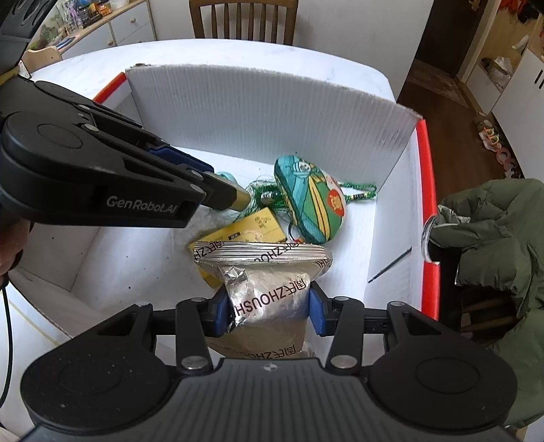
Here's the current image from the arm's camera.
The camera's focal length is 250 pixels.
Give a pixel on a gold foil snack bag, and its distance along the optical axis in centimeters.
265,272, 13.1 cm

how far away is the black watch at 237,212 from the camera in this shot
I'd need a view that shows the black watch, and this one doesn't.

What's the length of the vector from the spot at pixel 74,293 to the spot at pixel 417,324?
27.2 cm

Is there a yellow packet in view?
yes

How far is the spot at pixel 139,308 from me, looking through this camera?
8.1 cm

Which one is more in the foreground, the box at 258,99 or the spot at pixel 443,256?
the box at 258,99

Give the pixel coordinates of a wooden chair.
238,22

